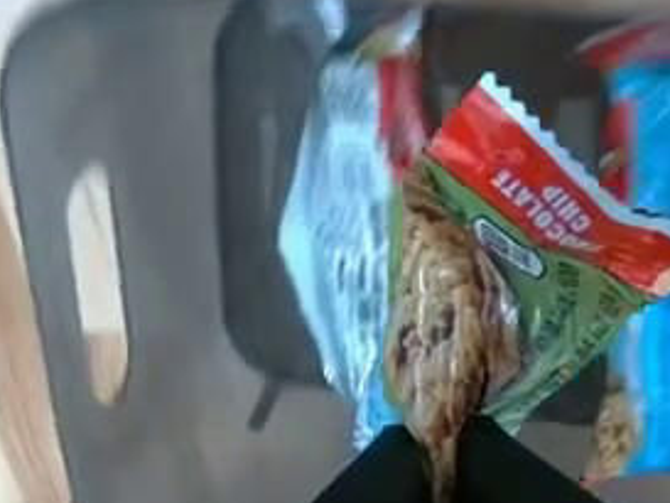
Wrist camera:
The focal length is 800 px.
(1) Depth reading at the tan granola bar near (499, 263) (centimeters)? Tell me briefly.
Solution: The estimated depth of the tan granola bar near (499, 263) from the camera is 10.9 centimeters.
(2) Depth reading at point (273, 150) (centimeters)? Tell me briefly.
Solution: The estimated depth of point (273, 150) from the camera is 22.3 centimeters.
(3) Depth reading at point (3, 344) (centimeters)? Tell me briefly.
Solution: The estimated depth of point (3, 344) from the camera is 27.5 centimeters.
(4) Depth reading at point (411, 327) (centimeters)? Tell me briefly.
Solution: The estimated depth of point (411, 327) from the camera is 10.5 centimeters.
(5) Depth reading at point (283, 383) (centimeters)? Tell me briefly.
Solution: The estimated depth of point (283, 383) from the camera is 25.6 centimeters.
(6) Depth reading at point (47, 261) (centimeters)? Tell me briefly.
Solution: The estimated depth of point (47, 261) from the camera is 25.6 centimeters.
